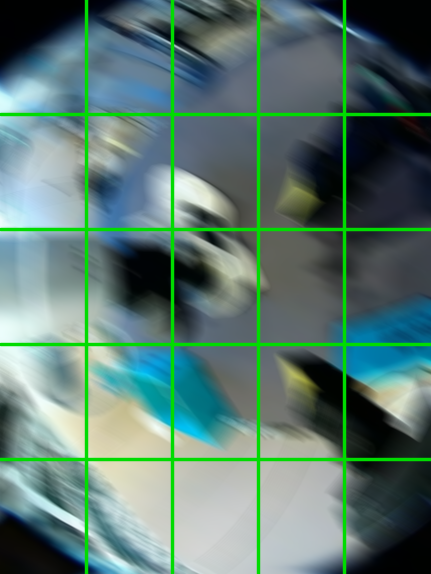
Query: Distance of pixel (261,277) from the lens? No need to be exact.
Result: 34 cm
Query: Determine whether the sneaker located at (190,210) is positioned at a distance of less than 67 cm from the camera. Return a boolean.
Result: True
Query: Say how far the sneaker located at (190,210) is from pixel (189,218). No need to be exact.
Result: 2 cm
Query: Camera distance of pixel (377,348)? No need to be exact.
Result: 19 cm
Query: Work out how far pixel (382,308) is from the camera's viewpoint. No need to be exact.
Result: 23 cm
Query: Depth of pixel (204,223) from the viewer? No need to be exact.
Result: 30 cm
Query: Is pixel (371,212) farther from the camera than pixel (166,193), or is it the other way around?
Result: Pixel (166,193)
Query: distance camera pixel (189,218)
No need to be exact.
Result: 28 cm
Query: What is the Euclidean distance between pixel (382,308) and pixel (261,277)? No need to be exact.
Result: 23 cm
